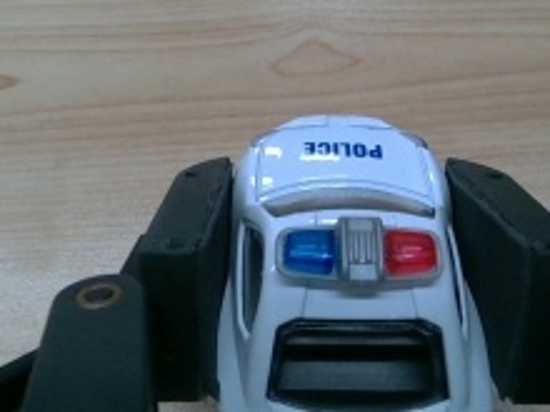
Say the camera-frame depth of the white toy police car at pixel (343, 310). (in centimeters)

6 centimeters

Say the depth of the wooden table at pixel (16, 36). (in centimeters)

14 centimeters

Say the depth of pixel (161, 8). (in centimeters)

14 centimeters

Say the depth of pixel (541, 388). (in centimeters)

7 centimeters

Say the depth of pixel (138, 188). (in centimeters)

12 centimeters

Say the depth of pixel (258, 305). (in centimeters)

6 centimeters

